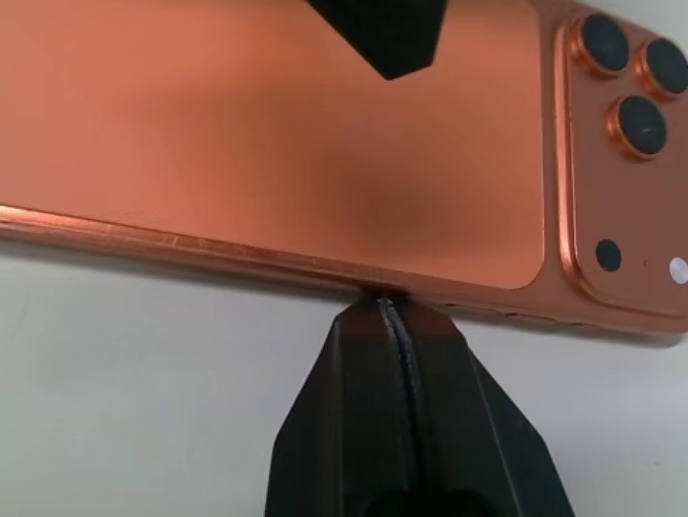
<question>Give me the depth of the spot at pixel (x=570, y=241). Reply in plain English.</question>
<answer>The camera is 0.107 m from the spot at pixel (x=570, y=241).</answer>
<question>Camera-to-spot at pixel (x=12, y=189) range? Reply in plain English.</question>
<answer>The depth is 0.078 m.</answer>
<question>Guess how far the spot at pixel (x=68, y=432) is from the lens. Reply in plain English.</question>
<answer>0.086 m from the camera.</answer>
<question>What's the distance from my viewpoint to the spot at pixel (x=121, y=185)? Reply in plain English.</question>
<answer>It's 0.082 m away.</answer>
<question>What distance separates the spot at pixel (x=173, y=174) from the camera? Reply in plain English.</question>
<answer>Estimated at 0.085 m.</answer>
